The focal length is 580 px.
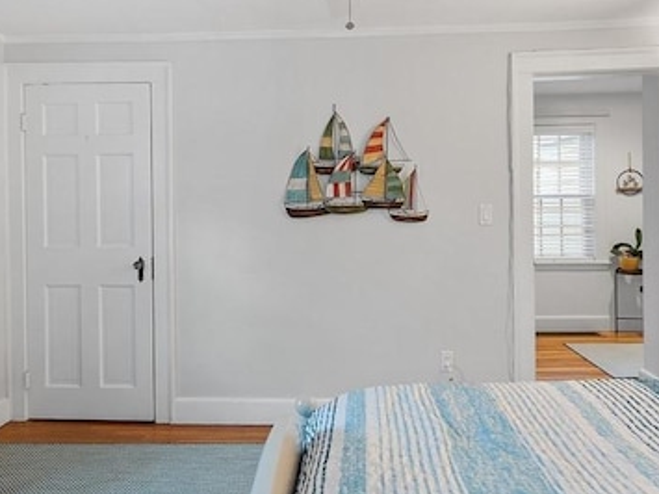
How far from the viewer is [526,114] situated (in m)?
3.20

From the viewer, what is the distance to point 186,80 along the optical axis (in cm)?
335

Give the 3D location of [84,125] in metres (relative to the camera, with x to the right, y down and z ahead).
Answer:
(-1.45, -0.73, 3.41)

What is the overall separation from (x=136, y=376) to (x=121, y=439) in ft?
1.19

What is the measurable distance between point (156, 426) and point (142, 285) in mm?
827

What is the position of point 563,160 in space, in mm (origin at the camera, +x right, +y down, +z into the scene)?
(2298, -855, 5554)

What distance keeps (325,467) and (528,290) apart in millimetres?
2326

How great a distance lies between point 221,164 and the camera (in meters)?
3.37

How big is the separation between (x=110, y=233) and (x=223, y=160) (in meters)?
0.80

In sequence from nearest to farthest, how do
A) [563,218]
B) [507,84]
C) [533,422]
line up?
[533,422]
[507,84]
[563,218]

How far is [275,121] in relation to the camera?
3326 mm

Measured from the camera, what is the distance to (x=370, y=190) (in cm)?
326

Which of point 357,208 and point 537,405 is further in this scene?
point 357,208

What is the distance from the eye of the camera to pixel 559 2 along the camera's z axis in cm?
278

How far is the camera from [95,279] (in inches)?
137

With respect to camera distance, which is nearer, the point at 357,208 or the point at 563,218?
the point at 357,208

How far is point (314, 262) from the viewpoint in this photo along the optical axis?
3385 millimetres

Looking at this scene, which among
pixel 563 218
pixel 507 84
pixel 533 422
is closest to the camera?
pixel 533 422

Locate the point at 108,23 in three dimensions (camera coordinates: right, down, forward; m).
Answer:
(-1.22, -1.24, 3.15)

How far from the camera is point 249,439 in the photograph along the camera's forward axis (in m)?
3.26

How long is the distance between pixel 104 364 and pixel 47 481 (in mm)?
824

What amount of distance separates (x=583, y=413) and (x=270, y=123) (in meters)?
2.37
